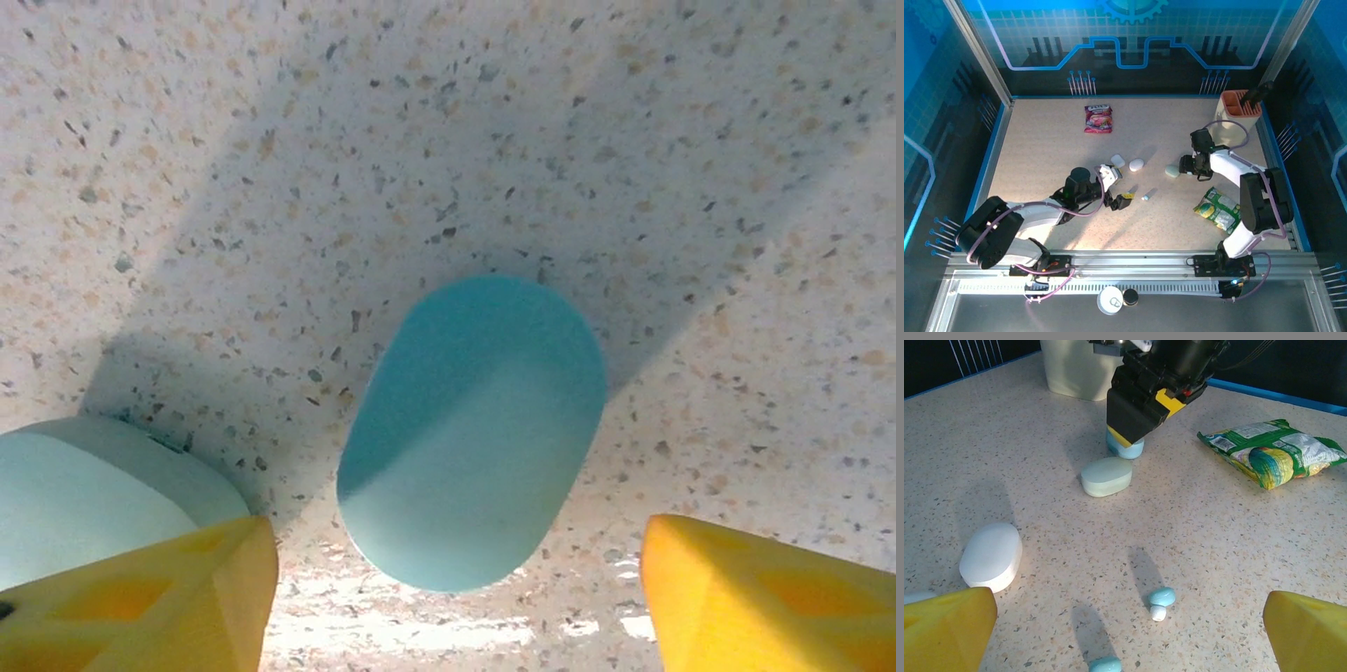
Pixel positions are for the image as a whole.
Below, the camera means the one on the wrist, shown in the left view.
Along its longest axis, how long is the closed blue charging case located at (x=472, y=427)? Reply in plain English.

Probably 6.0 cm.

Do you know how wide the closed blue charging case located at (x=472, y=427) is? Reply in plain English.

4.1 cm

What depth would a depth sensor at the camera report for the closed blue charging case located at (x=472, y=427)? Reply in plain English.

I'd say 9.3 cm.

